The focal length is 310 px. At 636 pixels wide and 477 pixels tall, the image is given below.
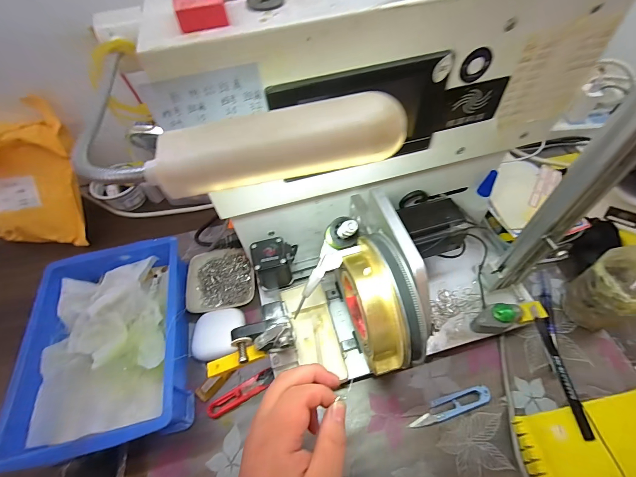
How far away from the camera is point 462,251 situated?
1.507 ft

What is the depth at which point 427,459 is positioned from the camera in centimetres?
34.4

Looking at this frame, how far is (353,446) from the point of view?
1.155ft

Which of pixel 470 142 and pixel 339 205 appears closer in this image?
pixel 470 142

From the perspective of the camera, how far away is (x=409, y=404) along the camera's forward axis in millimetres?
372

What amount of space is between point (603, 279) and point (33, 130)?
792 millimetres

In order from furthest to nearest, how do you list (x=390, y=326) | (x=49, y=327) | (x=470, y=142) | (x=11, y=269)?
(x=11, y=269) → (x=49, y=327) → (x=470, y=142) → (x=390, y=326)

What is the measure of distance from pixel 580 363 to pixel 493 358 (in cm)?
9.8

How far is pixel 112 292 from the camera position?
422mm

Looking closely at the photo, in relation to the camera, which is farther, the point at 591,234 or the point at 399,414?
the point at 591,234

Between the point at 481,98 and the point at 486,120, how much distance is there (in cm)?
3.4

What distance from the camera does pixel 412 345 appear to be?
24.0cm

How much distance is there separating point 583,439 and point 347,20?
445mm

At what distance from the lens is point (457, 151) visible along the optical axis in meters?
0.314

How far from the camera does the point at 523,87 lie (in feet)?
0.879

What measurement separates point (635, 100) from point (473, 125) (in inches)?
4.32

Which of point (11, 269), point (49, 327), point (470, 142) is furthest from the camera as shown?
point (11, 269)

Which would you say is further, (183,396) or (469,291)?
(469,291)

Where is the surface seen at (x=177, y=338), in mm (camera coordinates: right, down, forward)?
(-164, 117, 367)

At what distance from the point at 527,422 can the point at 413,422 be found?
0.117 metres

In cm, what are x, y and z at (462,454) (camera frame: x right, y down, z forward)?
(15.8, 23.6, 34.3)

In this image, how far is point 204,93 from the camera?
0.205 metres

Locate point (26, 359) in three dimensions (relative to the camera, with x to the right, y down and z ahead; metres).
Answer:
(-0.334, 0.138, 0.359)
